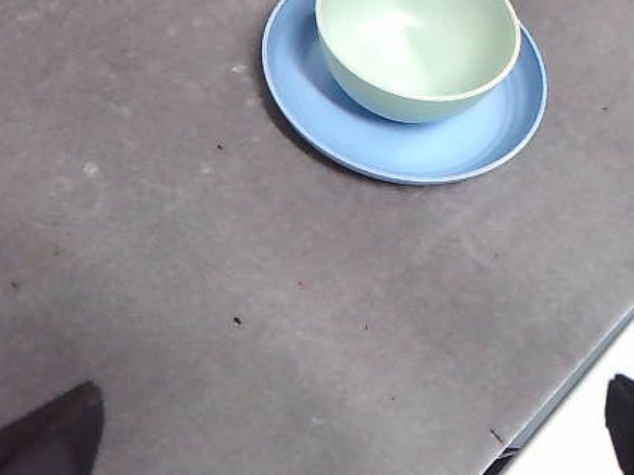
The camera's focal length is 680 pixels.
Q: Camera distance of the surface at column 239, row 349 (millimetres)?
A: 382 millimetres
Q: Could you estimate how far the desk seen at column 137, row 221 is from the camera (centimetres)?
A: 42 centimetres
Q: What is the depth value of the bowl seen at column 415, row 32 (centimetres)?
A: 51 centimetres
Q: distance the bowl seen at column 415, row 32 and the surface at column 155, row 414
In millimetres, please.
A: 327 millimetres
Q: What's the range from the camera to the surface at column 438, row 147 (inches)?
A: 18 inches
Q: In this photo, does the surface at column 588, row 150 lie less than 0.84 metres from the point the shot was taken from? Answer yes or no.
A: Yes
